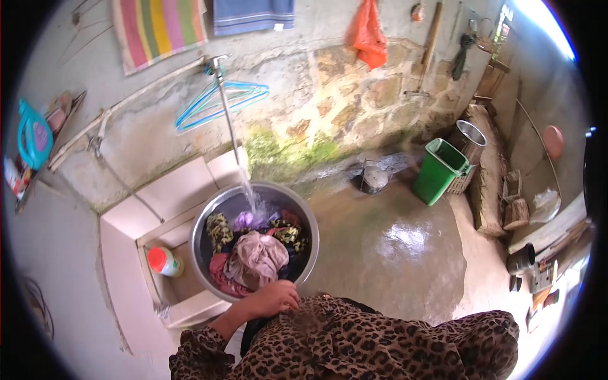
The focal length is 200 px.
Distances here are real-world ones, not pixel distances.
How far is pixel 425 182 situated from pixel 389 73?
3.408 feet

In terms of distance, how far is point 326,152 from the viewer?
162.2 cm

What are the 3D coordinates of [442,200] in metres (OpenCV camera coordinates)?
(1.548, 0.241, 1.744)

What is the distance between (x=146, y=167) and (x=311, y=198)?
128.6 cm

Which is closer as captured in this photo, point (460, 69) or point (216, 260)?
point (216, 260)

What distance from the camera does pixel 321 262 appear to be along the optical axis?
1411 millimetres

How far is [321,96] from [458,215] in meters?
1.955

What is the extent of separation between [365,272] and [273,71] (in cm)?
151.9

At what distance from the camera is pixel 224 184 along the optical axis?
3.903ft

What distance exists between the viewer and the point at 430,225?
60.90 inches

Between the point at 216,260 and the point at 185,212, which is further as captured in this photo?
the point at 185,212

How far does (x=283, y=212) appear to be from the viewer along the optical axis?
3.454 feet

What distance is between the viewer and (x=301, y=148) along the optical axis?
142.5 cm

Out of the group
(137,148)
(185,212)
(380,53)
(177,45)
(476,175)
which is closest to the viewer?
(177,45)

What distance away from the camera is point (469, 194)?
176.5cm

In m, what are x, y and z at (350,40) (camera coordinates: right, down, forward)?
(0.279, -0.811, 0.908)

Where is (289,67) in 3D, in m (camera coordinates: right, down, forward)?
(-0.067, -0.581, 0.901)

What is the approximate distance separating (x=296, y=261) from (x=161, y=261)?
847 millimetres

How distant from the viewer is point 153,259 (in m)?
0.872

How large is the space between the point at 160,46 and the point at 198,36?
0.496 feet

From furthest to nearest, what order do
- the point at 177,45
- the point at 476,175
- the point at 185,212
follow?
1. the point at 476,175
2. the point at 185,212
3. the point at 177,45

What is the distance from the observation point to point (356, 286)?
1298mm

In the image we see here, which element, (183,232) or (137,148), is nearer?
(137,148)
